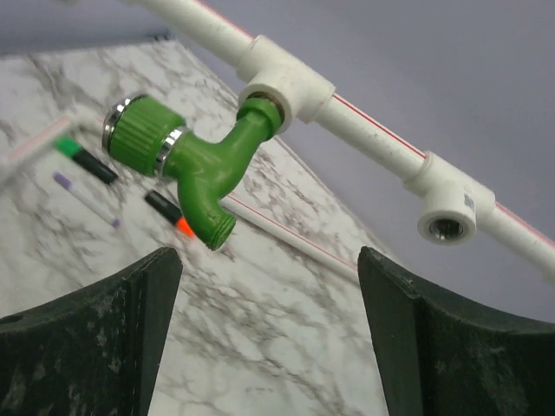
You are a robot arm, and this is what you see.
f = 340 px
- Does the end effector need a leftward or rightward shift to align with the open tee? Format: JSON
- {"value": "right"}
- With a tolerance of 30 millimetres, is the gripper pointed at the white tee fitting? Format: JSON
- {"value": true}
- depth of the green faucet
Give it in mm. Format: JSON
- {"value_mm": 167}
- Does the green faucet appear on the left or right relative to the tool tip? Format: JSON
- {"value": "left"}
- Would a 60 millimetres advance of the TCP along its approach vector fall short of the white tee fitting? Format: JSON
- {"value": true}
